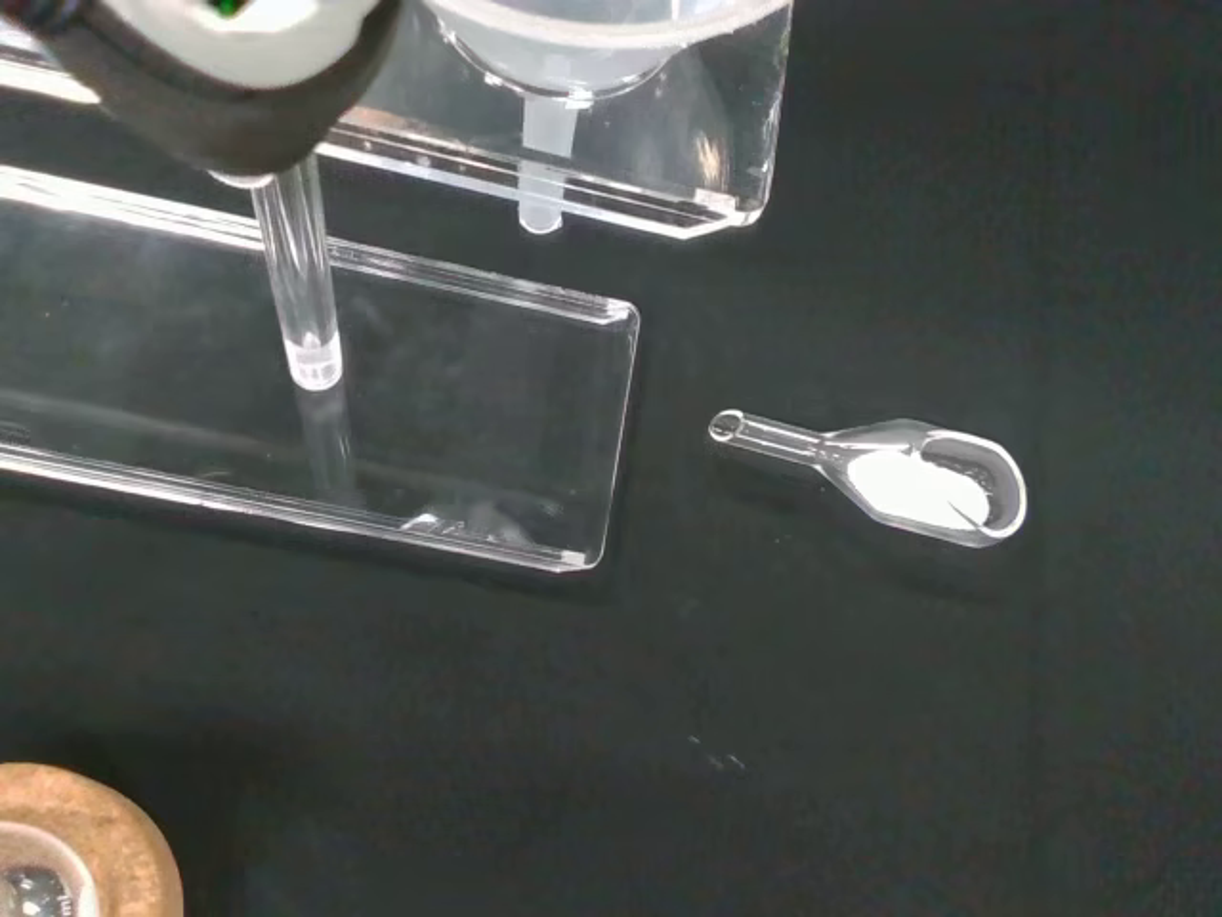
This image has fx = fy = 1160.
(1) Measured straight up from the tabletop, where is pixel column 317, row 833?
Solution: approx. 0.0cm
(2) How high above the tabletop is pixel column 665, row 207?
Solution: approx. 18.1cm
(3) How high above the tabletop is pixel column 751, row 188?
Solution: approx. 18.5cm
